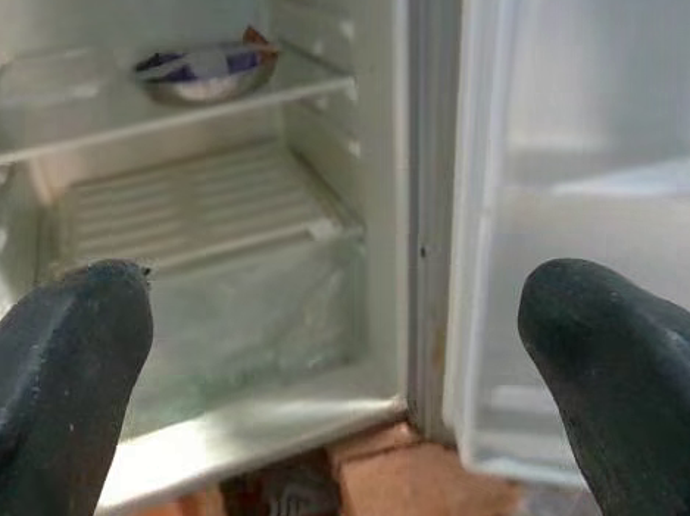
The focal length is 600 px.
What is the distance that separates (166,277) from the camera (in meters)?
0.651

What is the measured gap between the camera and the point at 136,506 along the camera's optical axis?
691mm

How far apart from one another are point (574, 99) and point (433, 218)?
0.168 metres

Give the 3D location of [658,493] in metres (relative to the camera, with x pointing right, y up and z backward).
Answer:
(0.036, -0.027, -0.073)

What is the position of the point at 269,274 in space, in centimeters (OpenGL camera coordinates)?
(-8.9, -1.9, -70.6)

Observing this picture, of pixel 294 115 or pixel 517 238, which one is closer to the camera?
pixel 517 238

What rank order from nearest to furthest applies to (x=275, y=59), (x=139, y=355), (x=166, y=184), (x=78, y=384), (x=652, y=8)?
(x=78, y=384), (x=139, y=355), (x=652, y=8), (x=275, y=59), (x=166, y=184)

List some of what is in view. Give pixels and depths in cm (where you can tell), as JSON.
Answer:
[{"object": "wire rack", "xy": [189, 208]}, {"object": "bowl", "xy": [203, 69], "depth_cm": 56.8}]

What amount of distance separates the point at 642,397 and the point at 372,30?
48.5cm

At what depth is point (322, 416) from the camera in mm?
762

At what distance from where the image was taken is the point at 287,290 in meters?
0.731

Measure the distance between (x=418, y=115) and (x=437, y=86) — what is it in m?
0.028

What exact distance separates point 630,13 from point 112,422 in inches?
17.47

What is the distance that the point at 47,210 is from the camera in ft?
2.487

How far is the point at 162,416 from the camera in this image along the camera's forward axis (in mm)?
752

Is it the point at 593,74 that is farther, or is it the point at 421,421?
the point at 421,421

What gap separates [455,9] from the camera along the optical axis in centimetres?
47.3

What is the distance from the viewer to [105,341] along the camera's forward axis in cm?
7.9
